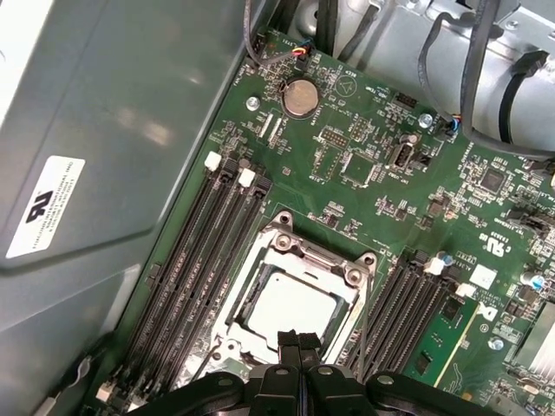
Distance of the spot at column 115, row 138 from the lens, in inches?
4.5 in

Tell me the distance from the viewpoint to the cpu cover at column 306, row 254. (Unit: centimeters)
20.0 cm

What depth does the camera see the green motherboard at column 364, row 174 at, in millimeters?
202 mm

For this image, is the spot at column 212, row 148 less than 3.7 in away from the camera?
no

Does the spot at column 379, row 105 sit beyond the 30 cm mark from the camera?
no

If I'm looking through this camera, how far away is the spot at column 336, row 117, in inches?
7.9 in

